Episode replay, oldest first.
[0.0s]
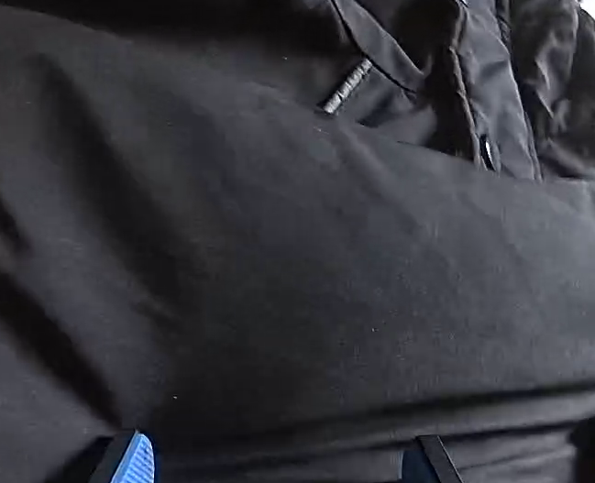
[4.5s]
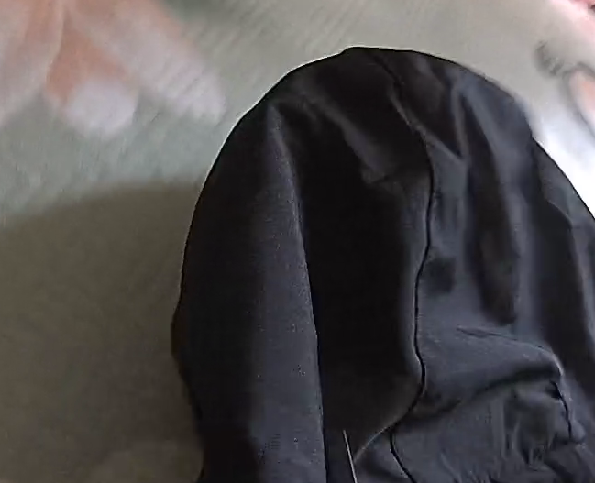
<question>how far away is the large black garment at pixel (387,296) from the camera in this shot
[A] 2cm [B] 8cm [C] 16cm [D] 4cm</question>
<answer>C</answer>
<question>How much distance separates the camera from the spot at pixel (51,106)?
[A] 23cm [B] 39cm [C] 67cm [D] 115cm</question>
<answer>A</answer>
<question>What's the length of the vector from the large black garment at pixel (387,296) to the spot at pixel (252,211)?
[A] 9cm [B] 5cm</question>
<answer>B</answer>
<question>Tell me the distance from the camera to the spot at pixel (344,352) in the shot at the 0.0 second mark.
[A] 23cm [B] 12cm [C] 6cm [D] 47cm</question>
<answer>B</answer>
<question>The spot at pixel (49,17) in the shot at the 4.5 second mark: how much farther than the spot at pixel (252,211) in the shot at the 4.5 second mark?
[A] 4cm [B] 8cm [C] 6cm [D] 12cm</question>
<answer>D</answer>
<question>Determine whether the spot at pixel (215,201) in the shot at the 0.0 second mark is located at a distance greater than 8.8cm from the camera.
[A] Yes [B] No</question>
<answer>A</answer>
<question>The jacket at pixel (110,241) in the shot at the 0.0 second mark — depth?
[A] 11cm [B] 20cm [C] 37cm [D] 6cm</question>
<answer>A</answer>
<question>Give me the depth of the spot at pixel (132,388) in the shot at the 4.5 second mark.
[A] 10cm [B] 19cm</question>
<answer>B</answer>
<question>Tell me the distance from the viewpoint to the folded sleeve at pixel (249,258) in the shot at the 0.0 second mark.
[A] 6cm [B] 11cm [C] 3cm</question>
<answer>B</answer>
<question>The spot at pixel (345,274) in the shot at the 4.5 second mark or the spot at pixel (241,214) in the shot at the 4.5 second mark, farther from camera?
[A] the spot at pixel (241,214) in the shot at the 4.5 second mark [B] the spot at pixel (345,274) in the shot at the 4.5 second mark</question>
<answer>B</answer>
